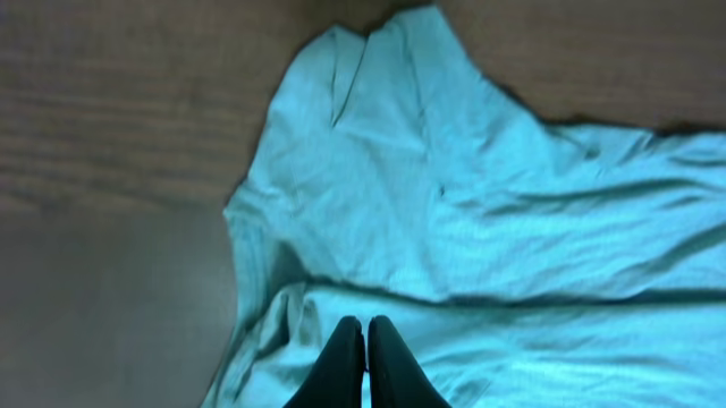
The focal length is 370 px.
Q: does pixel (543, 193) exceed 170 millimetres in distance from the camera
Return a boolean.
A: True
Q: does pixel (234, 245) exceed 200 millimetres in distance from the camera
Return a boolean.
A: True
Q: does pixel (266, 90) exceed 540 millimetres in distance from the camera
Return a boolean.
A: False
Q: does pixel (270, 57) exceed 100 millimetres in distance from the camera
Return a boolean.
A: True
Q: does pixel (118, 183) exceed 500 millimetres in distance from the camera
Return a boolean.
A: False
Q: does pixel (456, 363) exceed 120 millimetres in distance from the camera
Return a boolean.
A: True
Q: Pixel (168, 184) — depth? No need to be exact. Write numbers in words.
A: Two hundred thirty-seven millimetres.
